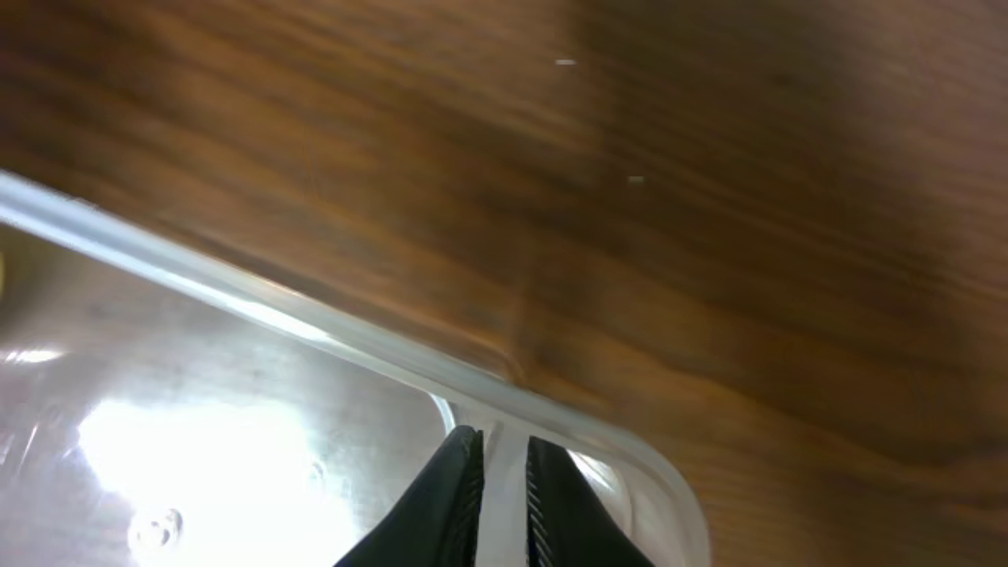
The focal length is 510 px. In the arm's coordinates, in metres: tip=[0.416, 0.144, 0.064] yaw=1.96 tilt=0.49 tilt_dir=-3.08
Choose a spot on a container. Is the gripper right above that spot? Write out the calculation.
Container: at (226, 418)
Spot straight below the gripper: (461, 395)
Offset right in the picture ≈ -0.072 m
Offset up in the picture ≈ -0.005 m
Picture right, in the arm's axes = (cos(yaw), sin(yaw)) = (cos(1.96), sin(1.96)) = (-0.379, 0.925)
Picture up, in the arm's axes = (-sin(yaw), cos(yaw)) = (-0.925, -0.379)
Move = offset right · picture right + offset up · picture up = -0.072 · (-0.379, 0.925) + (-0.005) · (-0.925, -0.379) = (0.032, -0.065) m
Target = tip + move = (0.416, 0.144) + (0.032, -0.065) = (0.448, 0.079) m
Length of the move = √(0.032² + (-0.065)²) = 0.072 m
Lined up (within 0.02 m)? 0.072 ≥ 0.02, so no
